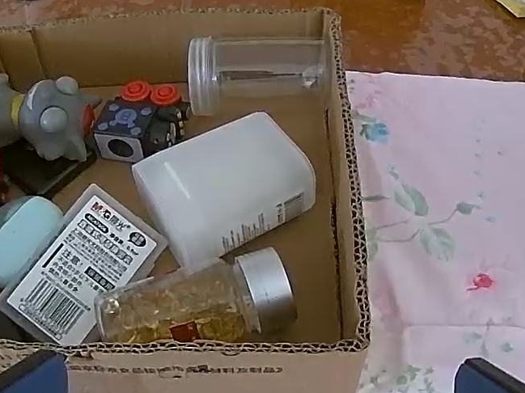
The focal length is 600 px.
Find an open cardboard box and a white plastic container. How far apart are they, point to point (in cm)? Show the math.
Open cardboard box: pixel (349, 183), depth ≈ 29.0 cm
White plastic container: pixel (223, 183), depth ≈ 30.8 cm
Offset across the image ≈ 6.2 cm
Depth offset = 30.8 - 29.0 = 1.8 cm
Total distance = sqrt(offset across the image^2 + depth offset^2) = sqrt(6.2^2 + 1.8^2) = 6.5 cm
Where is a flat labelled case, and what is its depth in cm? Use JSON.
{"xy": [90, 260], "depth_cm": 31.0}
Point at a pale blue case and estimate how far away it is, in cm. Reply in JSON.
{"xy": [17, 236], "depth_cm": 31.5}
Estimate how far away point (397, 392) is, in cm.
30.3
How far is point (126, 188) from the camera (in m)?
0.371
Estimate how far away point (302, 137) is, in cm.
39.4
